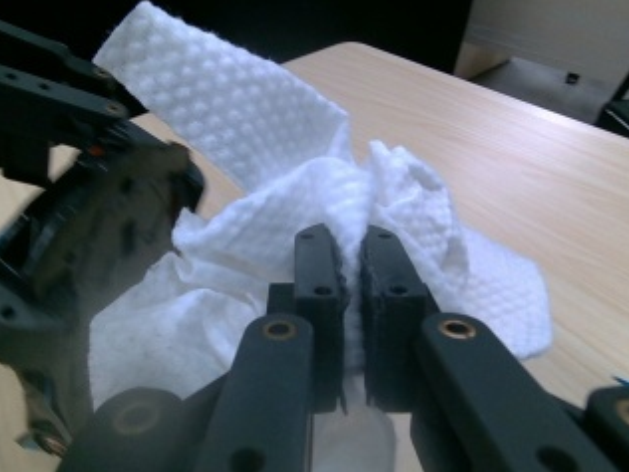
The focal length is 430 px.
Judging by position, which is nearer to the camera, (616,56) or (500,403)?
(500,403)

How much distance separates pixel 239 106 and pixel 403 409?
0.088 m

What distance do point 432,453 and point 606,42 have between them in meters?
1.678

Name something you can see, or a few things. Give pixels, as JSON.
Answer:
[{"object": "crumpled white paper tissue", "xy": [283, 176]}]

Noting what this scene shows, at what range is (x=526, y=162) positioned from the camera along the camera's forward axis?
0.375 metres

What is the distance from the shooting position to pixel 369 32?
106.8 centimetres

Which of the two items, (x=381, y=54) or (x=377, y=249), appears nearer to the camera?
(x=377, y=249)

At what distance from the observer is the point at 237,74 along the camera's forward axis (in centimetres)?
11.7

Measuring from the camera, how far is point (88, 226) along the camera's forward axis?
14.3cm

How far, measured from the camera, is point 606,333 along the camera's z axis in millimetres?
249

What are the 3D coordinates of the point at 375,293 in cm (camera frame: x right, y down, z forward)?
(1.0, 1.0, 7.4)

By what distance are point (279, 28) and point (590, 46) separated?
1067mm

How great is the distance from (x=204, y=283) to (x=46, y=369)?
0.078m

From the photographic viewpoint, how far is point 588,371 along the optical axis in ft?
0.764

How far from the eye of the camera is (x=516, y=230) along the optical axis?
12.38 inches

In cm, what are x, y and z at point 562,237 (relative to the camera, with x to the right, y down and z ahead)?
(17.4, 0.1, 30.6)

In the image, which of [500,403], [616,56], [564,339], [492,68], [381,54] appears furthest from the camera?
[492,68]

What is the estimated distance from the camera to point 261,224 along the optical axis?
0.101m
